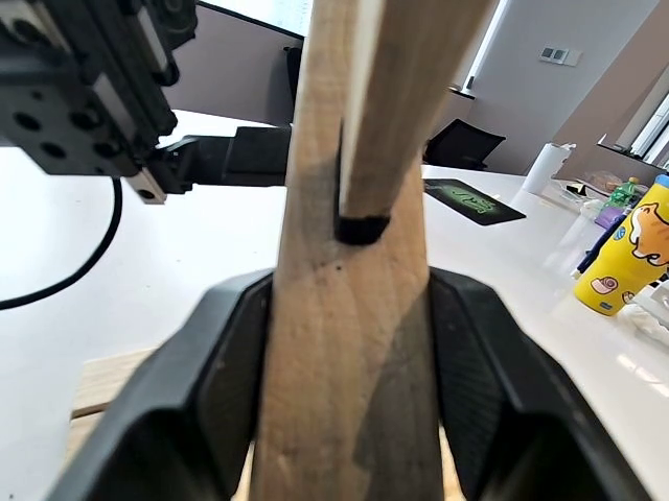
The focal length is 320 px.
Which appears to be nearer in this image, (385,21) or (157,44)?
(385,21)

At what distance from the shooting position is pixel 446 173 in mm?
1030

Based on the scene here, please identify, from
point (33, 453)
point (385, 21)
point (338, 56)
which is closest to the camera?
point (385, 21)

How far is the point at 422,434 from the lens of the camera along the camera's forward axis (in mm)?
73

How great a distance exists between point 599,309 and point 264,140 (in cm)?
58.8

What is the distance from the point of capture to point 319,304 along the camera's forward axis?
0.082m

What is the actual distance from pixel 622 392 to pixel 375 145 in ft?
1.462

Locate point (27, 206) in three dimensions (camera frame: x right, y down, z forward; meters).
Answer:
(-0.311, -0.059, 0.314)

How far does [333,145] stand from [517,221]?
0.857 m

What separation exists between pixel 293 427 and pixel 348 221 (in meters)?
0.051

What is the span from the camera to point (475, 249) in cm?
57.1

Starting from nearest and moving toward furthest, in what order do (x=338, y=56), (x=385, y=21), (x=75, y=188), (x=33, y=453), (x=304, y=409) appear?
(x=385, y=21) → (x=304, y=409) → (x=338, y=56) → (x=33, y=453) → (x=75, y=188)

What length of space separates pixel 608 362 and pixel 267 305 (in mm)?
477

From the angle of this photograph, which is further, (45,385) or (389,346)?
(45,385)

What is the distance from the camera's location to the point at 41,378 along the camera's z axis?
0.630 feet

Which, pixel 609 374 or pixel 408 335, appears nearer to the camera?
pixel 408 335

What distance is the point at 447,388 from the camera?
73 millimetres

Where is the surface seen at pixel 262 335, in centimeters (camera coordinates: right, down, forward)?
(-1.9, 1.7, 7.9)

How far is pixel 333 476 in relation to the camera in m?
0.070

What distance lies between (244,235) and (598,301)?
1.776 feet

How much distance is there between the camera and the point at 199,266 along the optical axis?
31.4 centimetres

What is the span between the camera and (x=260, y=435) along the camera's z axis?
0.071m

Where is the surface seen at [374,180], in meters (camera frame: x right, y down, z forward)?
(0.007, -0.018, 0.068)
